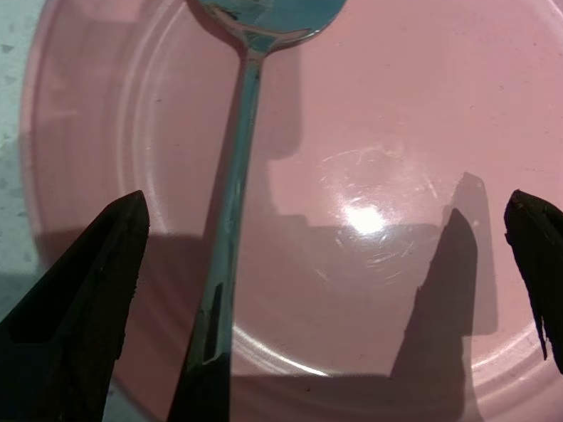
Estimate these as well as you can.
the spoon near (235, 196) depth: 4.9 inches
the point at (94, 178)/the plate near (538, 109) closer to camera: The point at (94, 178)
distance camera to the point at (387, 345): 5.5 inches
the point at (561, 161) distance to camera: 5.9 inches
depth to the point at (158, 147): 5.4 inches
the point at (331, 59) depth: 5.8 inches
